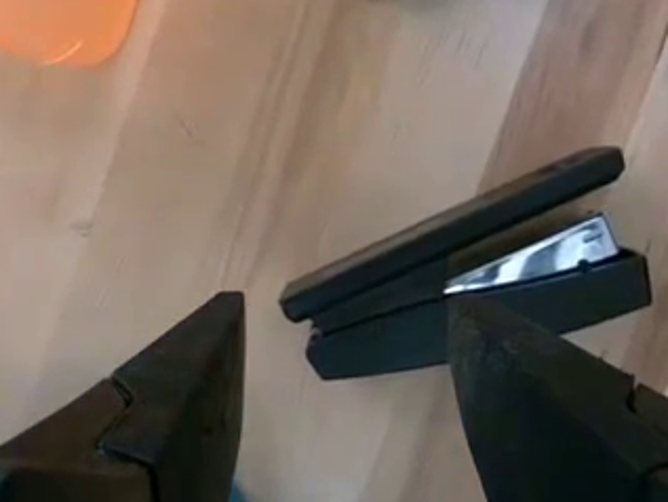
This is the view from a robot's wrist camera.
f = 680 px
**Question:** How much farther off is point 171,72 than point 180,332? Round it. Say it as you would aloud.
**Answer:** seventeen centimetres

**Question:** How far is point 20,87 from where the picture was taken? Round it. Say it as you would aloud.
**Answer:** twenty-six centimetres

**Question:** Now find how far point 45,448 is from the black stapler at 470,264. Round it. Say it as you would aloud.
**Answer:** nineteen centimetres

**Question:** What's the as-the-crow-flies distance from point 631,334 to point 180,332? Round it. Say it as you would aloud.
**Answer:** twenty-one centimetres

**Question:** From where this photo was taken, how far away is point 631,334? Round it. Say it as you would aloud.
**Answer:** twenty-six centimetres

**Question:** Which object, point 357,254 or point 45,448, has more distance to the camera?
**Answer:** point 357,254

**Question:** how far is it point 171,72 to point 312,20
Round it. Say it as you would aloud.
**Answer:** six centimetres

